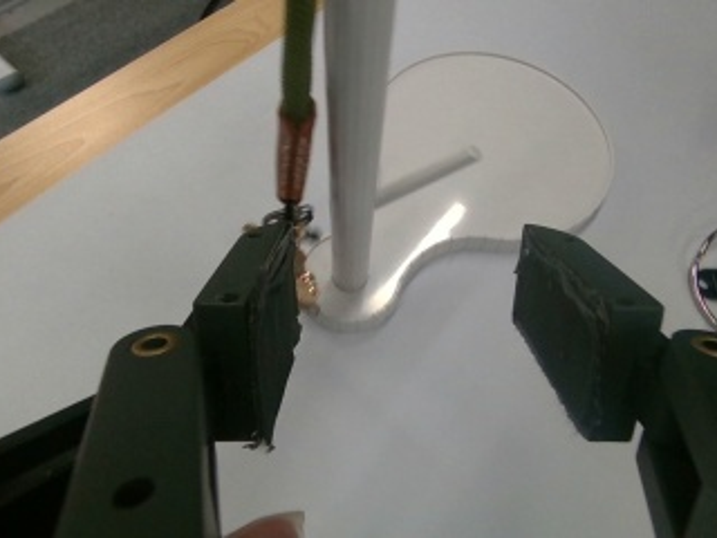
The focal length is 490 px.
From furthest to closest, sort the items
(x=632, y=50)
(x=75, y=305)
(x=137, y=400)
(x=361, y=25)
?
1. (x=632, y=50)
2. (x=75, y=305)
3. (x=361, y=25)
4. (x=137, y=400)

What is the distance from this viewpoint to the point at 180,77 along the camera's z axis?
38.8 centimetres

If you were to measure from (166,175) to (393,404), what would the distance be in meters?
0.202

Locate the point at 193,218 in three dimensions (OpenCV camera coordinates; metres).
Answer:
(-0.101, -0.031, 0.302)

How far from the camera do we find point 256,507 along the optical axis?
0.229 m

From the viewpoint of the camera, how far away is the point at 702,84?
0.382 m

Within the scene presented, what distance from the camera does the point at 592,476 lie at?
241 millimetres

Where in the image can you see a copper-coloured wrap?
[296, 124]

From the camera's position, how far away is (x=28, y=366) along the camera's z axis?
0.257 metres

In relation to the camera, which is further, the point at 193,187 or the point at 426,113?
the point at 426,113

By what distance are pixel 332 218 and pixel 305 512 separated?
0.138 m

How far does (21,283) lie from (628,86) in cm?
44.2

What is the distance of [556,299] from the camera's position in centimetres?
9.2

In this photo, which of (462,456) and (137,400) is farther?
(462,456)

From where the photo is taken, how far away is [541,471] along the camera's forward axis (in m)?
0.241

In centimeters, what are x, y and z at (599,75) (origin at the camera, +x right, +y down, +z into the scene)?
(19.3, -15.5, 37.9)

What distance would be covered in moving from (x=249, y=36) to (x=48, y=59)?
134.6 cm

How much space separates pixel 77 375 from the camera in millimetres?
255
